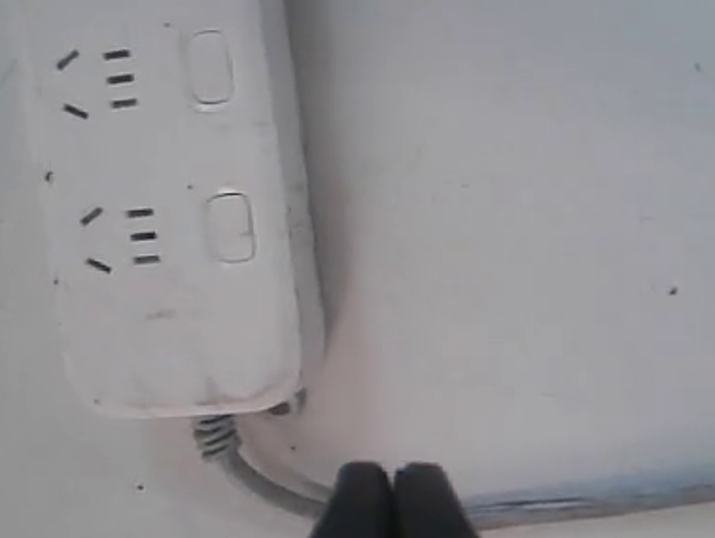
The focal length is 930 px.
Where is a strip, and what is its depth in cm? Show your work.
Location: (165, 156)
Endpoints: (34, 158), (300, 119)
Span in the image = √((300 - 34)² + (158 - 119)²) = 269 px
Physical span ≈ 7.1 cm
Depth = focal length × physical span / span in the image = 930 × 7.1 / 269 = 24.5 cm
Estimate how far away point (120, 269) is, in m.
0.25
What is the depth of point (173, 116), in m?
0.24
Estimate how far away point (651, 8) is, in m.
0.24
